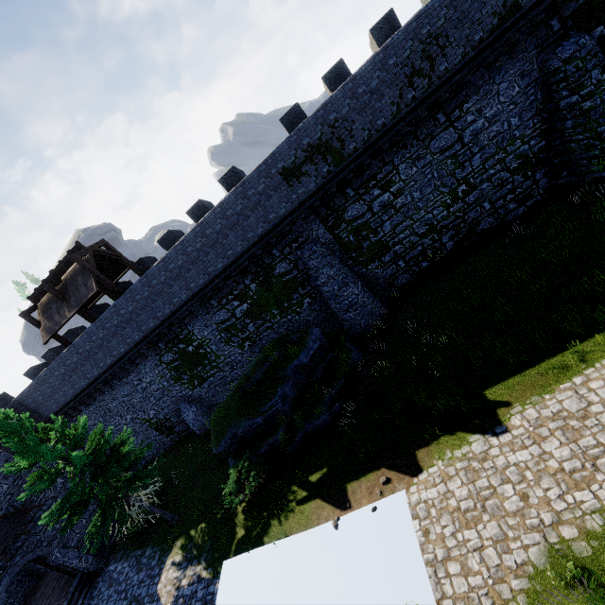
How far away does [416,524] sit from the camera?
884 cm

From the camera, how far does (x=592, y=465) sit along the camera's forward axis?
23.8ft

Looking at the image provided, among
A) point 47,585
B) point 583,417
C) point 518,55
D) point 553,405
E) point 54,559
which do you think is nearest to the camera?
point 583,417

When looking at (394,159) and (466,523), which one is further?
(394,159)

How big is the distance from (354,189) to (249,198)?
5218mm

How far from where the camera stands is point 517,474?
8078 millimetres

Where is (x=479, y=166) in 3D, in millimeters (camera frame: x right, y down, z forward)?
(8565, -6555, 14617)

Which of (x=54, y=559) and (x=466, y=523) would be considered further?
(x=54, y=559)

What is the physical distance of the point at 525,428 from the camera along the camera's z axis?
8711mm

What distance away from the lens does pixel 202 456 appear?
19672 millimetres

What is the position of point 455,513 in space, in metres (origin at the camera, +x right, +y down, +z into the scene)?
(4.23, 5.85, 8.38)

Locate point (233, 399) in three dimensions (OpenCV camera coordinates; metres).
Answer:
(-3.91, 5.45, 17.02)

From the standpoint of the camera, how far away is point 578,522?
677 centimetres

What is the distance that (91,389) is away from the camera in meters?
21.1

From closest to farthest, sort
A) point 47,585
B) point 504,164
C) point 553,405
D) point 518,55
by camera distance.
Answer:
point 553,405 < point 518,55 < point 504,164 < point 47,585

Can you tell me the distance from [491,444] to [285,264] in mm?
12186

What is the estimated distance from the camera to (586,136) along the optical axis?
1284 centimetres

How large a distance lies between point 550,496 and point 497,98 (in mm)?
15120

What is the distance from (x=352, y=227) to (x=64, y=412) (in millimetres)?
24619

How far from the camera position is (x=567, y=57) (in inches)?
474

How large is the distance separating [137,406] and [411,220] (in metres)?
22.6

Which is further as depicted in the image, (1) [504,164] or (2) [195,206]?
(2) [195,206]

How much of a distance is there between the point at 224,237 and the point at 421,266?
10.9 metres
